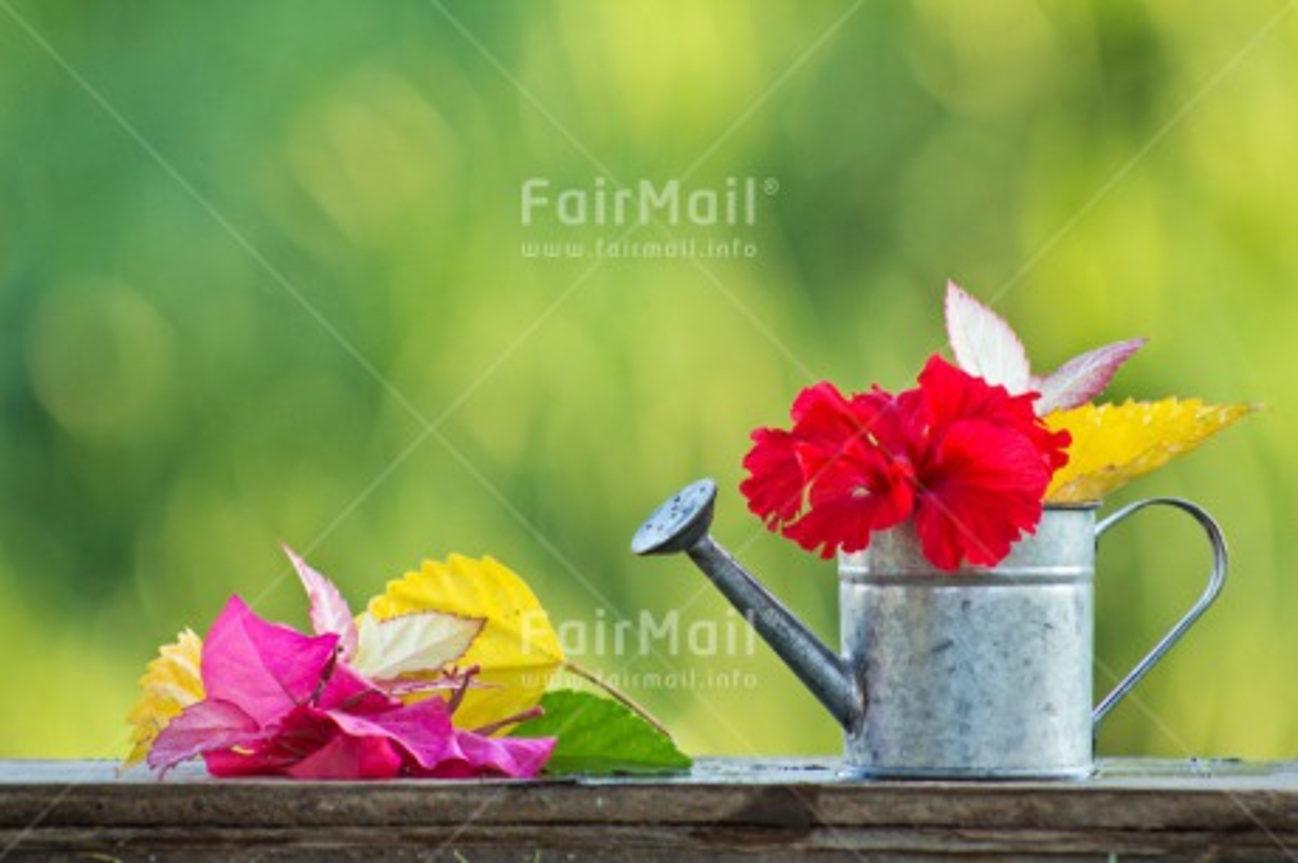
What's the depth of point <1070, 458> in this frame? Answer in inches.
Around 37.0 in.
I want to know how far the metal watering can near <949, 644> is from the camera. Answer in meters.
That's 0.915 m.
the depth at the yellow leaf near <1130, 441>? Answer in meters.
The depth is 0.934 m.
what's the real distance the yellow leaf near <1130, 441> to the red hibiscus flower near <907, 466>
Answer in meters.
They're about 0.066 m apart.
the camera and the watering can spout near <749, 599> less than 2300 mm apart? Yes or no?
Yes
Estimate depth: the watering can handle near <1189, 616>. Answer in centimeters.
That's 95.2 cm.
